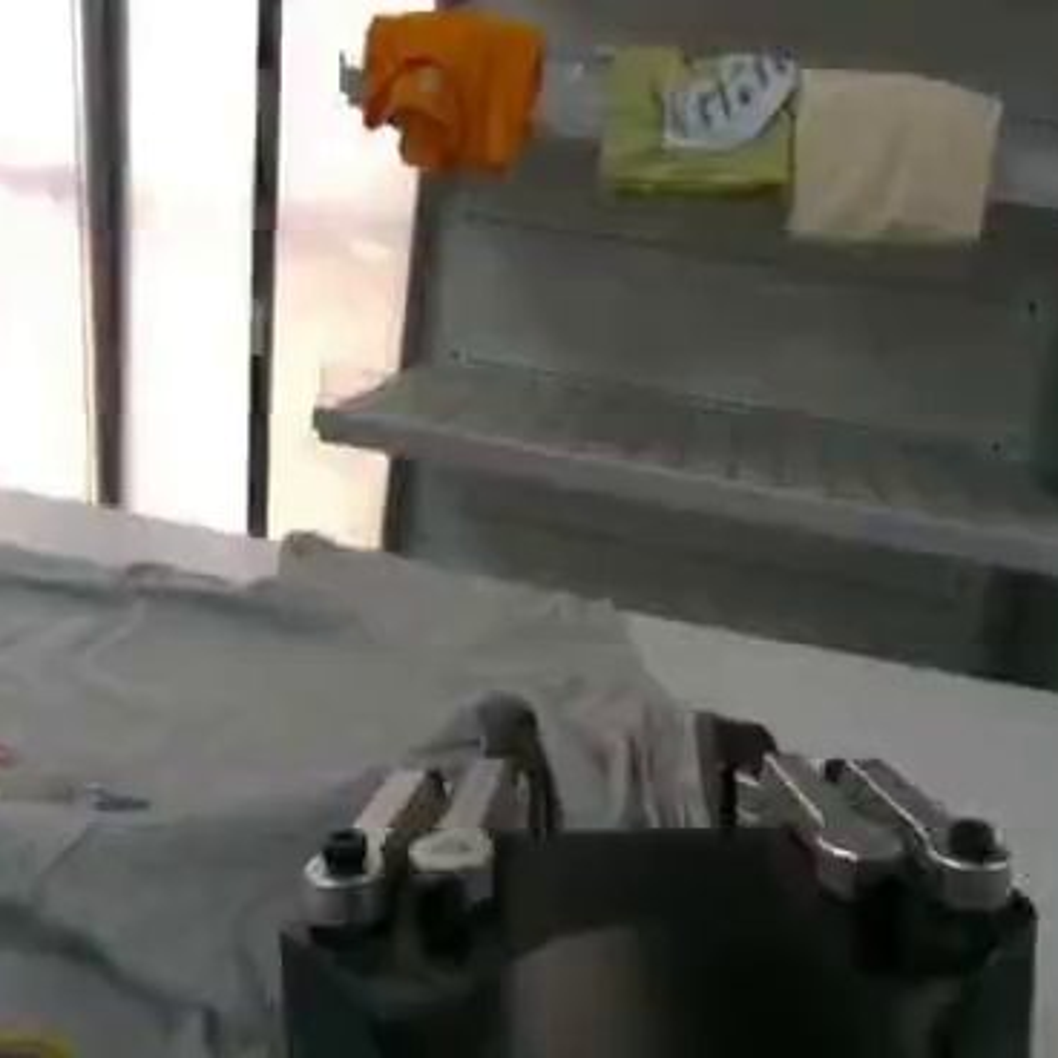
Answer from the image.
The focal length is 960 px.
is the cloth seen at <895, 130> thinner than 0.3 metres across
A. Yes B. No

A

